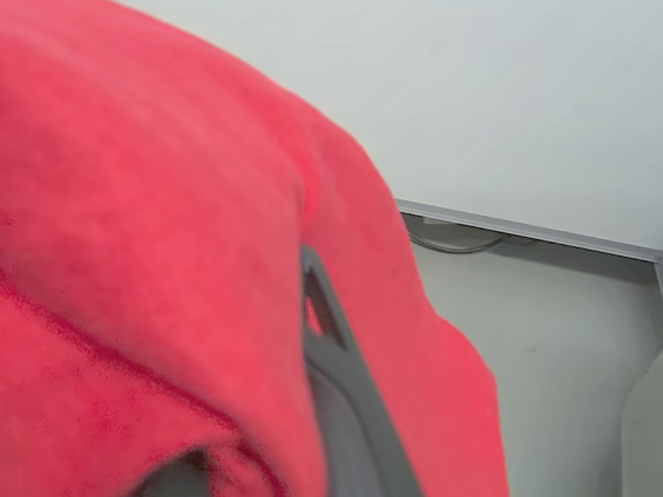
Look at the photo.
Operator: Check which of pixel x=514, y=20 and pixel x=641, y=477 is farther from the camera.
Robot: pixel x=514, y=20
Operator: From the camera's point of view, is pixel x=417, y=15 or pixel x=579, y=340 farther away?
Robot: pixel x=579, y=340
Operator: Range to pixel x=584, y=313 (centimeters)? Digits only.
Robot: 74.2
